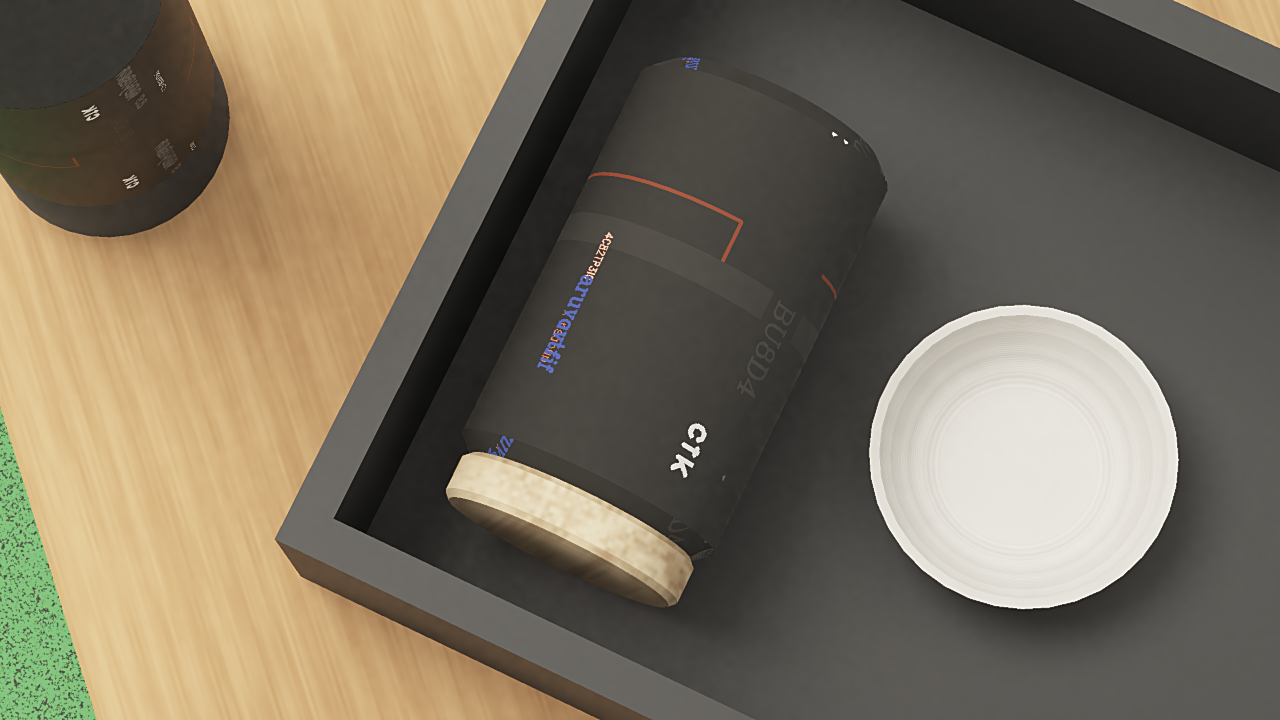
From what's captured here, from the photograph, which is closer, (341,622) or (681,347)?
(681,347)

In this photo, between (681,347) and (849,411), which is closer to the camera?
(681,347)

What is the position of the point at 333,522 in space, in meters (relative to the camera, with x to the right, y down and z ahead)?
(-0.089, 0.047, 1.066)

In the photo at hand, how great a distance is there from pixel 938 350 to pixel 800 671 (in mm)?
107

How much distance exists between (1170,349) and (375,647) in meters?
0.264

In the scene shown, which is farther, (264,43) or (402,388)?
(264,43)

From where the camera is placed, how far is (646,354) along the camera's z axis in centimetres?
106.4

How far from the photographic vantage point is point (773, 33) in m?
1.169

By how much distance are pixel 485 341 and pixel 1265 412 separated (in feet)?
0.799

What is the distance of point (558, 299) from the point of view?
108.0 cm

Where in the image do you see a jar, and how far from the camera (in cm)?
[667,328], 106.5 cm

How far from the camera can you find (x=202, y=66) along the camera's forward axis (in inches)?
43.40

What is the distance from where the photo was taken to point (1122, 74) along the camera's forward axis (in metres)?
1.139

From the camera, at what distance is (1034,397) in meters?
1.140

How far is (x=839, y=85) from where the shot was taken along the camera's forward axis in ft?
3.824

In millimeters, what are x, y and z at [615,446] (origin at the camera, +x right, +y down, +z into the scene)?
(-7, 25, 1058)

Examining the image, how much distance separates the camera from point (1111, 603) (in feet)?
3.711

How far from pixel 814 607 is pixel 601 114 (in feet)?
0.559
